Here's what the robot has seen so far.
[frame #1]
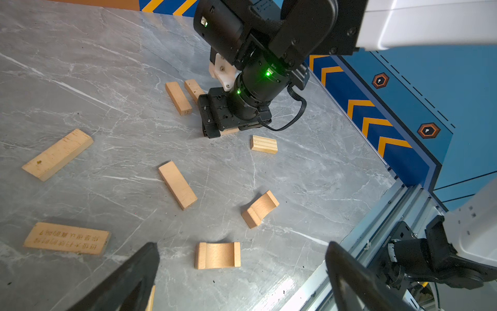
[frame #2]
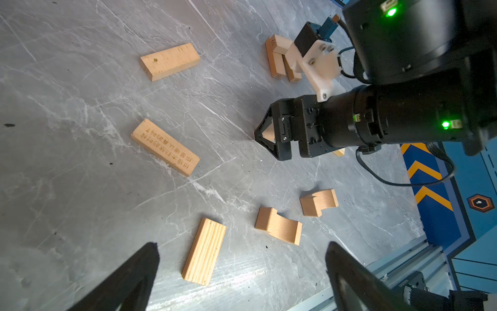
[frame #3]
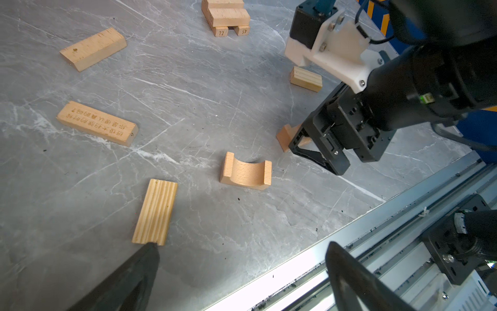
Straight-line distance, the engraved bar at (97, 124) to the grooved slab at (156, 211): 12 cm.
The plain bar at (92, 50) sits 23 cm from the camera.
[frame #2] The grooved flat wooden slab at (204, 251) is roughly 3 cm across.
